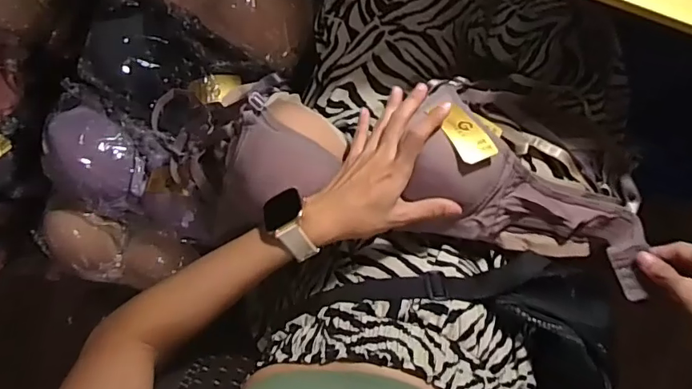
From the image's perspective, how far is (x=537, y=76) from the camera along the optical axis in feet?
1.907

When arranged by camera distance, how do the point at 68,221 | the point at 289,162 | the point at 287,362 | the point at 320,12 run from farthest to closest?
the point at 68,221 > the point at 320,12 > the point at 289,162 > the point at 287,362

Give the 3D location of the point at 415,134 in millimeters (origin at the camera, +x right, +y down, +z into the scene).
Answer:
(60, -51, 432)

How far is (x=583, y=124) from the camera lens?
0.555 metres

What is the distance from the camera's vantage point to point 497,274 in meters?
0.481

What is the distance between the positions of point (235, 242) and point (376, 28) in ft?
0.985

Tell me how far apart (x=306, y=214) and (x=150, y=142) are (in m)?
0.339

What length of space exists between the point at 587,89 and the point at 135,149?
560 mm

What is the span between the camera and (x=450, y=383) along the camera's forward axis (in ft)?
1.371

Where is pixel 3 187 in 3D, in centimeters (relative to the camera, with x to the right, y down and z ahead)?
(-56.7, -1.1, 83.3)

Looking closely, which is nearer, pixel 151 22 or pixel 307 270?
pixel 307 270

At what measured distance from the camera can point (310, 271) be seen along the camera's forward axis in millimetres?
508

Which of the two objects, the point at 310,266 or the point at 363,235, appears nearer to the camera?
the point at 363,235

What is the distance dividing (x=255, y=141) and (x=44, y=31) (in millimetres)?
539

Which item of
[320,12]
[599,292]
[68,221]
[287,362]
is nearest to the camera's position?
[287,362]

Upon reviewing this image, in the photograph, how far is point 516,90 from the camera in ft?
1.891

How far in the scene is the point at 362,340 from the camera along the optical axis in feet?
1.416

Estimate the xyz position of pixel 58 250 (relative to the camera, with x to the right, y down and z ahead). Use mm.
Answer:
(-389, 75, 681)

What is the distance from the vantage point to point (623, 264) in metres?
0.505

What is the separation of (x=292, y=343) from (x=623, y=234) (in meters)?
0.353

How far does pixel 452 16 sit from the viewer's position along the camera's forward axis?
1.950 feet

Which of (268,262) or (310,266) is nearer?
(268,262)

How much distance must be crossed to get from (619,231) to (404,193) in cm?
24.3
